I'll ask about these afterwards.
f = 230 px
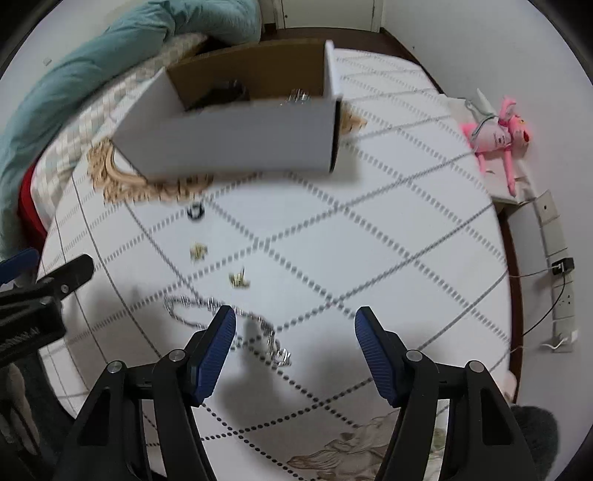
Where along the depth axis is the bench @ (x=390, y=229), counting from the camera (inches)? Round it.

6 in

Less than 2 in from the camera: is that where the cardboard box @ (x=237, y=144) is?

no

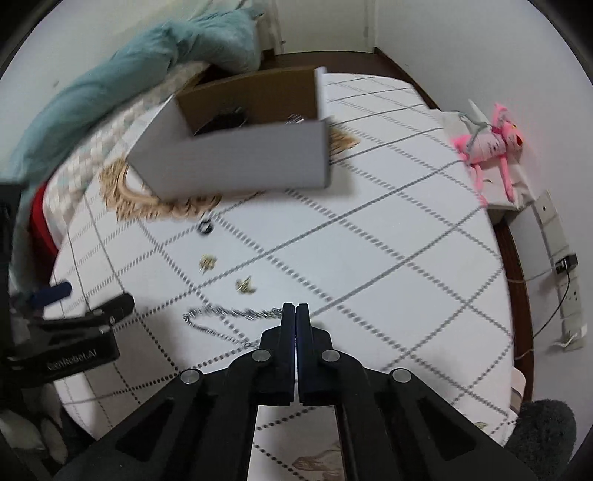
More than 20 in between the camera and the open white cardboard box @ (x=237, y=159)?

no

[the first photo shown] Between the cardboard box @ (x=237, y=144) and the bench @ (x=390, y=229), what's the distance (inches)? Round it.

5 in

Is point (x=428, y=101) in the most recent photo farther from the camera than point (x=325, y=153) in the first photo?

yes

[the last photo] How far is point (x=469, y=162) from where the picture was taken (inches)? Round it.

20 in

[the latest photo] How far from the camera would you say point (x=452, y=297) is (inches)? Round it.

5 in

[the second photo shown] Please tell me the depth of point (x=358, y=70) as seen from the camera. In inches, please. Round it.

48 in

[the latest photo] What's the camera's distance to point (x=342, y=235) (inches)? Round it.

7 in

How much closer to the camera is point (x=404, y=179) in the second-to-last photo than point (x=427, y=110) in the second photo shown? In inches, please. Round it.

3 in

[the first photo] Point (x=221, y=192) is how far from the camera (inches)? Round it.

7 in

